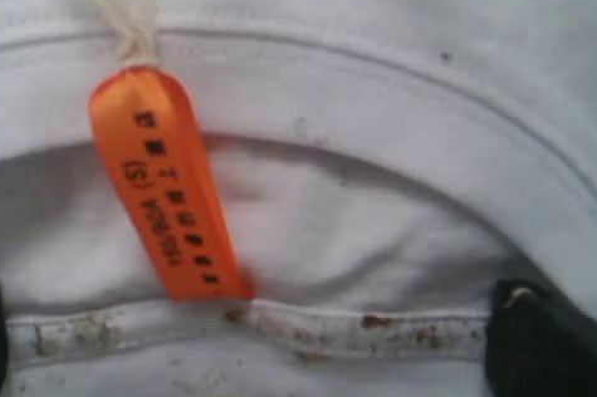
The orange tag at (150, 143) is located 4.6 centimetres from the end effector's fingertips.
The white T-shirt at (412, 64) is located 5.7 centimetres from the end effector's fingertips.
